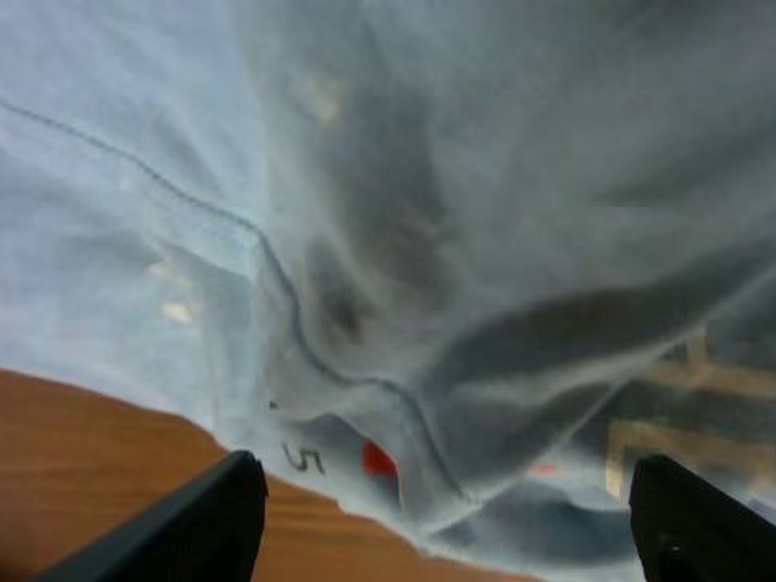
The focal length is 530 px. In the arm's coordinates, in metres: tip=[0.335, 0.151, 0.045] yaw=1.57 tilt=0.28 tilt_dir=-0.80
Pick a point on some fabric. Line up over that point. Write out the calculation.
Fabric: at (489, 244)
Going straight down, the gripper lands at: (481, 335)
Error right in the picture ~ 0.000 m
Error up in the picture ~ 0.022 m
Picture right, in the arm's axes = (cos(yaw), sin(yaw)) = (cos(1.57), sin(1.57)) = (0.001, 1.000)
Picture up, in the arm's axes = (-sin(yaw), cos(yaw)) = (-1.000, 0.001)
Move = error right * picture right + error up * picture up = 0.000 * (0.001, 1.000) + 0.022 * (-1.000, 0.001) = (-0.022, 0.000) m
New position = tip + move = (0.335, 0.151) + (-0.022, 0.000) = (0.313, 0.151) m
Distance to move = sqrt((-0.022)**2 + 0.000**2) = 0.022 m
Lined up before moving (within 0.02 m)? 0.022 >= 0.02, so no
